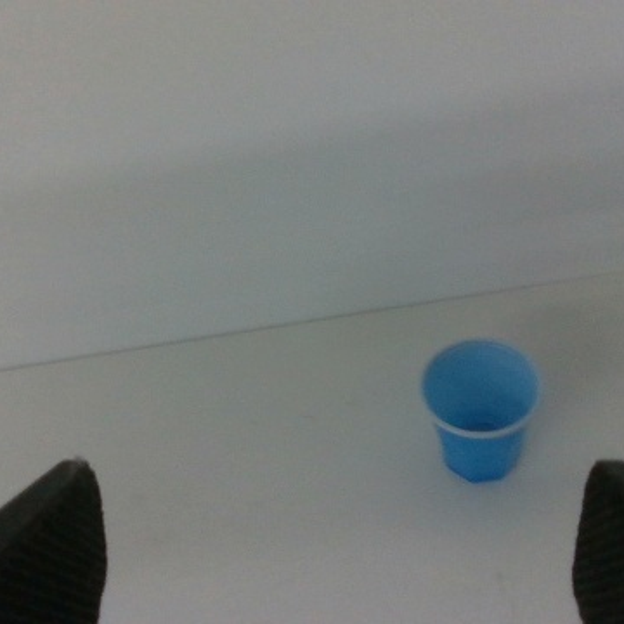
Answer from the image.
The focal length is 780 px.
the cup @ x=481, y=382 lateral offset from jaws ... 10.9 centimeters to the right
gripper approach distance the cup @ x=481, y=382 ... 35.0 centimeters
